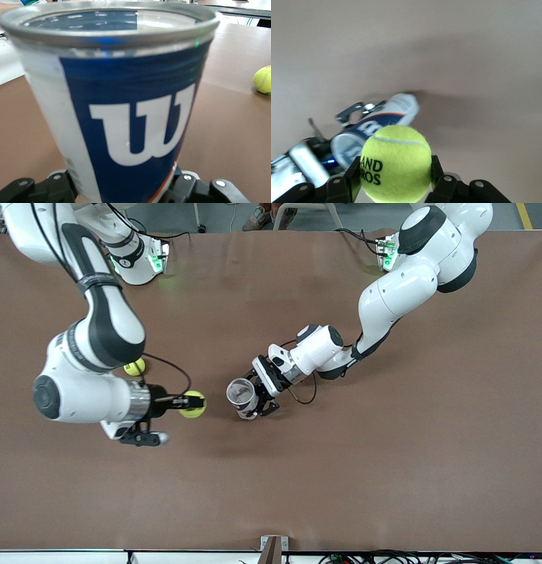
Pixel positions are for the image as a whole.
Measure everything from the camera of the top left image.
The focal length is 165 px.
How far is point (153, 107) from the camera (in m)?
0.07
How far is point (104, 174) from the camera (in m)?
0.08
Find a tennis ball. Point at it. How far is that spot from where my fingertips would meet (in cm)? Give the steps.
Where the fingertips would meet: at (126, 165), depth ≈ 16.4 cm
Tennis ball: at (264, 79), depth ≈ 36.4 cm
Forward = object depth - fingertip depth = 36.4 - 16.4 = 20.0 cm
Right of the fingertips ≈ 29.5 cm
Down from the fingertips ≈ -11.5 cm
Distance = √(forward² + right² + down²) = √(20.0² + 29.5² + (-11.5)²) = 37.4 cm
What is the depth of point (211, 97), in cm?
37.8
